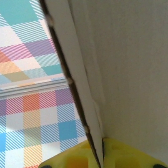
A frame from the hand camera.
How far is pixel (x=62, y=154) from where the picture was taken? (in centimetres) 7.3 centimetres
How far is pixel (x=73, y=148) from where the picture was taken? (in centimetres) 7.8 centimetres
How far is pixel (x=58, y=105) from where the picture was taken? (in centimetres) 85.9 centimetres
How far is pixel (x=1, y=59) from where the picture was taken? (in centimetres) 65.3 centimetres
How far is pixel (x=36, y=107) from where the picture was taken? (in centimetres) 87.0 centimetres
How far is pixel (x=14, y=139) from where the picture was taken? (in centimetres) 82.5 centimetres
